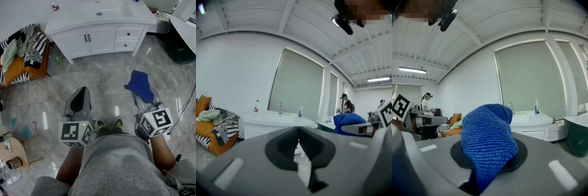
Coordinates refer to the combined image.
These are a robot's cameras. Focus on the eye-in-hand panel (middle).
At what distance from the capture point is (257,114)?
0.78m

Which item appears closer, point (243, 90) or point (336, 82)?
point (243, 90)

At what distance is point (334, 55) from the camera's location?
1.47 metres

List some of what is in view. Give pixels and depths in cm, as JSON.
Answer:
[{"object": "cabinet", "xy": [270, 124], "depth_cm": 64.0}]

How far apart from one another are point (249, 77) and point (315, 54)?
2011 mm

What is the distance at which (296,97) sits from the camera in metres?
1.47

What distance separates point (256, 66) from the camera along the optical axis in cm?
103.5

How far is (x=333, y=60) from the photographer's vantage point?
1528 mm

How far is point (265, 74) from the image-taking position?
1116mm

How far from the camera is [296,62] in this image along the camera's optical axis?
4.723 ft

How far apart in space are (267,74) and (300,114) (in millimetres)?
1121

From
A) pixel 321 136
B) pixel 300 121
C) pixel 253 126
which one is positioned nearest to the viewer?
pixel 321 136

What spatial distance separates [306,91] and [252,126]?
143.7cm

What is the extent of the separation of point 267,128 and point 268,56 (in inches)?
57.56

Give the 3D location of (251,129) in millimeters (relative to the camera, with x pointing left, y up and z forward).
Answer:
(531, -389, 583)

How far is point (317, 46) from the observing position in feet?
4.37

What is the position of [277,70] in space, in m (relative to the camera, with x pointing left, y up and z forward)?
(0.407, 0.648, 1.267)

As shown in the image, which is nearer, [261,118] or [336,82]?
[261,118]
